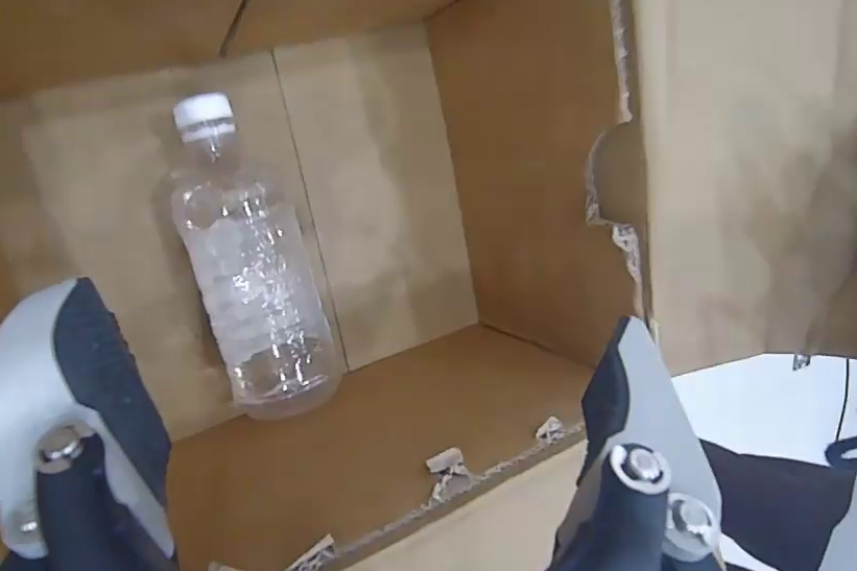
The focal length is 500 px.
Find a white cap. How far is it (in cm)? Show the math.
Location: (205, 114)
Edge pixels: (175, 117), (232, 109)
Span in the image = √((232 − 175)² + (117 − 109)²) = 58 px
Physical span ≈ 2.9 cm
Depth = focal length × physical span ÷ span in the image = 500 × 2.9 ÷ 58 = 25.0 cm
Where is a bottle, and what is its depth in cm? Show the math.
Location: (237, 224)
Edge pixels: (194, 96), (300, 413)
Span in the image = √((300 − 194)² + (413 − 96)²) = 334 px
Physical span ≈ 19.3 cm
Depth = focal length × physical span ÷ span in the image = 500 × 19.3 ÷ 334 = 28.9 cm
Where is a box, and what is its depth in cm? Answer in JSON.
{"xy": [533, 118], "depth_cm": 28.3}
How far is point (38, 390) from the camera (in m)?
0.091
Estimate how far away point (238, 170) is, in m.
0.292
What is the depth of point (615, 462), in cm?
8.5
